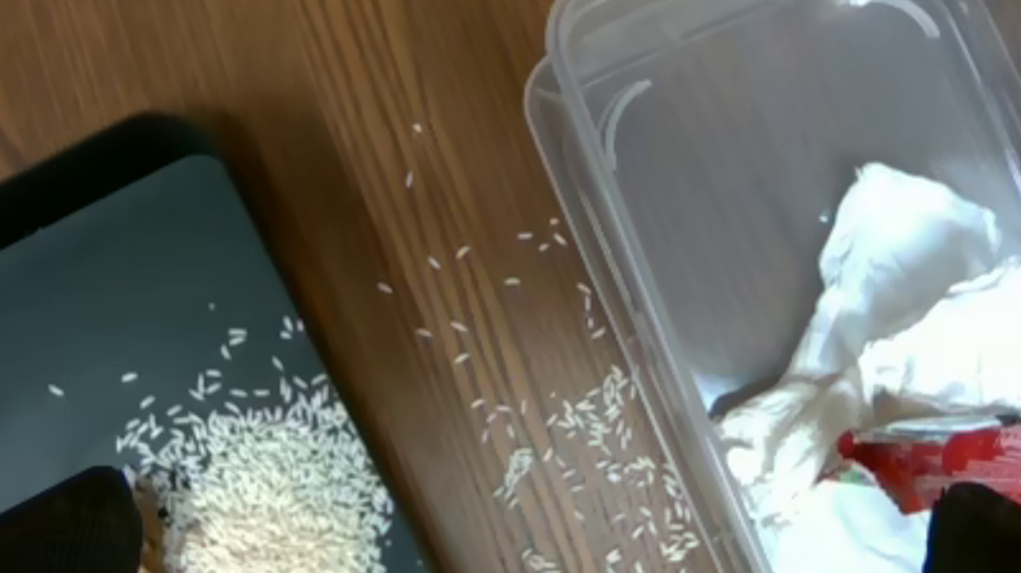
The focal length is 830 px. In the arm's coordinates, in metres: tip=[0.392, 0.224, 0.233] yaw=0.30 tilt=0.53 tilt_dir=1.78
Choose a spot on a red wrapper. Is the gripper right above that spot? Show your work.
Red wrapper: pixel (1006, 464)
Spot straight below the gripper: (502, 354)
Offset right in the image ≈ 0.178 m
Offset up in the image ≈ -0.033 m
Image right, in the arm's axes = (cos(yaw), sin(yaw)) = (cos(0.30), sin(0.30)) = (0.955, 0.296)
Image up, in the arm's axes = (-sin(yaw), cos(yaw)) = (-0.296, 0.955)
Move = offset right × image right + offset up × image up = 0.178 × (0.955, 0.296) + (-0.033) × (-0.296, 0.955) = (0.180, 0.021) m
Target = tip + move = (0.392, 0.224) + (0.180, 0.021) = (0.572, 0.245) m
Distance to move = √(0.180² + 0.021²) = 0.181 m
Lined up (within 0.02 m)? 0.181 ≥ 0.02, so no
